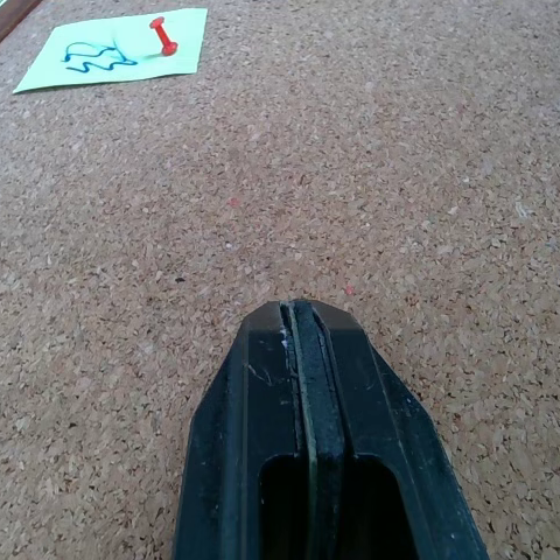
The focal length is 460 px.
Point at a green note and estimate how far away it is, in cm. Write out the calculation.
Pixel: (114, 49)
Edge pixels: (35, 59), (202, 39)
Apparent size = sqrt((202 - 35)^2 + (59 - 39)^2) = 168 px
Real size: about 7.5 cm
Distance = focal length * real size / apparent size = 460 * 7.5 / 168 = 20.5 cm
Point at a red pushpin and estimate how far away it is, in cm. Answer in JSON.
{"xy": [169, 47], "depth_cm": 19.1}
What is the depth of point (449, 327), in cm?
10.4
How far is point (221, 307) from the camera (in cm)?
11.6
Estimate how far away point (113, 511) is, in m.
0.091
